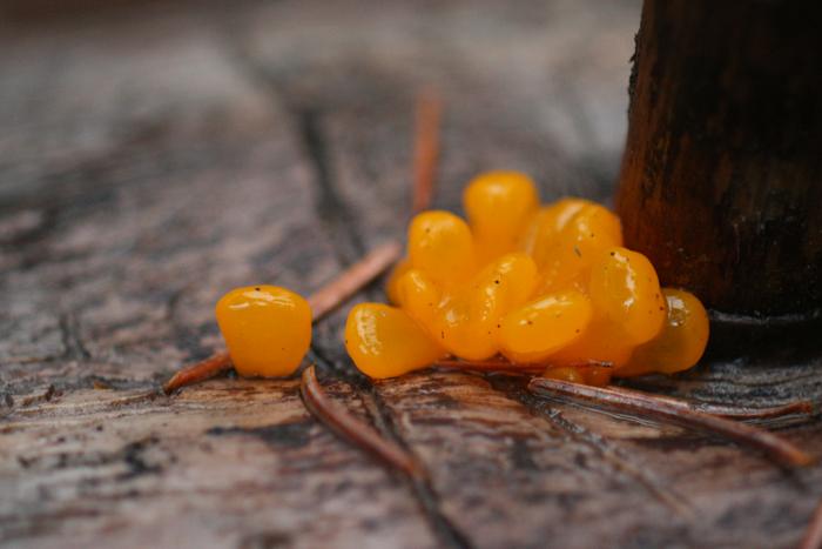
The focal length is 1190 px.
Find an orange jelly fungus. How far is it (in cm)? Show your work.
Pixel: (525, 292)
Edges: (359, 306), (701, 306)
Size in pixels = 701 - 359 = 342 px
True size ≈ 2.0 cm
Distance from the camera = focal length * true size / size in pixels = 1190 * 2.0 / 342 = 7.0 cm
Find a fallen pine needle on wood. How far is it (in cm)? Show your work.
Pixel: (676, 417)
Edges: (531, 380), (813, 457)
Size in pixels = sqrt((813 - 531)^2 + (457 - 380)^2) = 292 px
True size ≈ 1.6 cm
Distance from the camera = focal length * true size / size in pixels = 1190 * 1.6 / 292 = 6.5 cm
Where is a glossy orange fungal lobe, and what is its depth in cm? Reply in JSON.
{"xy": [484, 307], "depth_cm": 7.0}
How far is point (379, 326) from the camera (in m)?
0.07
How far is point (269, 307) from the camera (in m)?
0.07
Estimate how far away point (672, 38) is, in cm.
6.5
